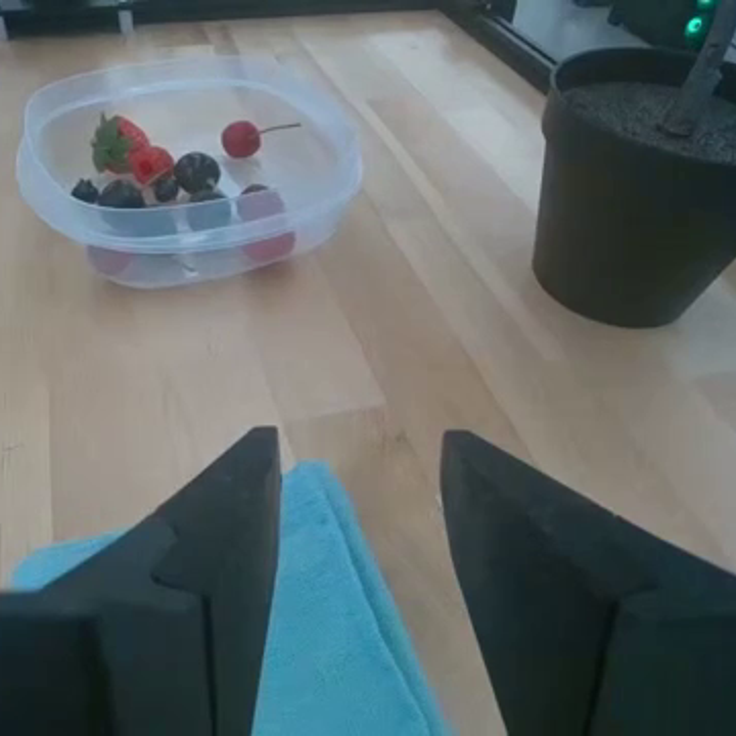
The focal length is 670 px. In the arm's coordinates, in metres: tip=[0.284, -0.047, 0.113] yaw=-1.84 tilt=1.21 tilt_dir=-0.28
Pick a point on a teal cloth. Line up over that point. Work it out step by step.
Teal cloth: at (344, 685)
Where the gripper would land: (326, 721)
Offset right in the picture ~ 0.005 m
Offset up in the picture ~ 0.009 m
Picture right, in the arm's axes = (cos(yaw), sin(yaw)) = (cos(-1.84), sin(-1.84)) = (-0.266, -0.964)
Picture up, in the arm's axes = (-sin(yaw), cos(yaw)) = (0.964, -0.266)
Move = offset right * picture right + offset up * picture up = 0.005 * (-0.266, -0.964) + 0.009 * (0.964, -0.266) = (0.007, -0.007) m
Target = tip + move = (0.284, -0.047) + (0.007, -0.007) = (0.291, -0.054) m
Distance to move = sqrt(0.007**2 + (-0.007)**2) = 0.010 m
Lined up to begin with (within 0.02 m)? 0.010 < 0.02, so yes
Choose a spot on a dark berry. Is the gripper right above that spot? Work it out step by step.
Dark berry: at (195, 170)
Where the gripper would land: (326, 721)
Offset right in the picture ~ -0.067 m
Offset up in the picture ~ 0.282 m
Picture right, in the arm's axes = (cos(yaw), sin(yaw)) = (cos(-1.84), sin(-1.84)) = (-0.266, -0.964)
Picture up, in the arm's axes = (-sin(yaw), cos(yaw)) = (0.964, -0.266)
Move = offset right * picture right + offset up * picture up = -0.067 * (-0.266, -0.964) + 0.282 * (0.964, -0.266) = (0.290, -0.010) m
Target = tip + move = (0.284, -0.047) + (0.290, -0.010) = (0.574, -0.057) m
Distance to move = sqrt(0.290**2 + (-0.010)**2) = 0.290 m
Lined up (within 0.02 m)? 0.290 >= 0.02, so no
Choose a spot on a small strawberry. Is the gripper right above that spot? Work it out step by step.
Small strawberry: at (121, 140)
Where the gripper would land: (326, 721)
Offset right in the picture ~ -0.110 m
Offset up in the picture ~ 0.298 m
Picture right, in the arm's axes = (cos(yaw), sin(yaw)) = (cos(-1.84), sin(-1.84)) = (-0.266, -0.964)
Picture up, in the arm's axes = (-sin(yaw), cos(yaw)) = (0.964, -0.266)
Move = offset right * picture right + offset up * picture up = -0.110 * (-0.266, -0.964) + 0.298 * (0.964, -0.266) = (0.317, 0.027) m
Target = tip + move = (0.284, -0.047) + (0.317, 0.027) = (0.601, -0.020) m
Distance to move = sqrt(0.317**2 + 0.027**2) = 0.318 m
Lined up (within 0.02 m)? 0.318 >= 0.02, so no
